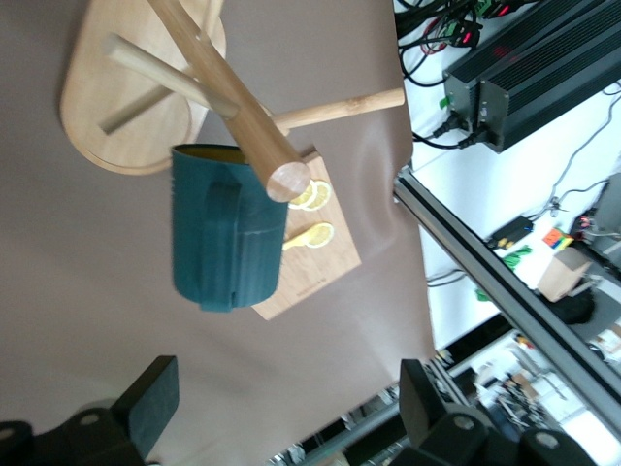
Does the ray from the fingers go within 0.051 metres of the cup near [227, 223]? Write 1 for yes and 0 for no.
0
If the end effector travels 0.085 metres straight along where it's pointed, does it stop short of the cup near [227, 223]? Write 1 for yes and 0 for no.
0
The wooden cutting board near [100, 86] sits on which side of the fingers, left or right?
left
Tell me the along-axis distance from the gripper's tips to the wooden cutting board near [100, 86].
0.222 metres
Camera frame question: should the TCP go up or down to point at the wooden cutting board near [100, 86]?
up
